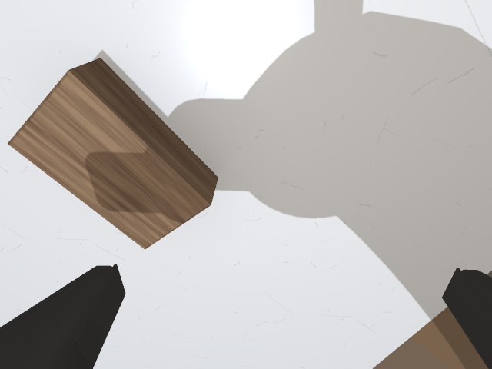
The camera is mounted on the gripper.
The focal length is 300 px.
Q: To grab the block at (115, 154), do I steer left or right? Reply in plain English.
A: Relative to my fingers, the block at (115, 154) is on my left.
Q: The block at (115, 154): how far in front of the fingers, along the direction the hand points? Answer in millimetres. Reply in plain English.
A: Projected onto the approach axis, the distance from the fingertips to the block at (115, 154) comes to 38 mm.
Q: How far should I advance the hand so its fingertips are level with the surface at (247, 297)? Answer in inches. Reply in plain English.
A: The remaining forward travel before the fingers are even with the surface at (247, 297) is 2.5 in.
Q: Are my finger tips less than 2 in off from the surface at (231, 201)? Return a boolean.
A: false
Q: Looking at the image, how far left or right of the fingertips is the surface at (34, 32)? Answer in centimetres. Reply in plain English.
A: The side offset from the fingertips to the surface at (34, 32) works out to 9.0 cm to the left.
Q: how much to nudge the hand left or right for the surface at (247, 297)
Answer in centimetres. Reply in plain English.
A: The left-right offset of the surface at (247, 297) with respect to the end effector is 1.1 cm to the left.
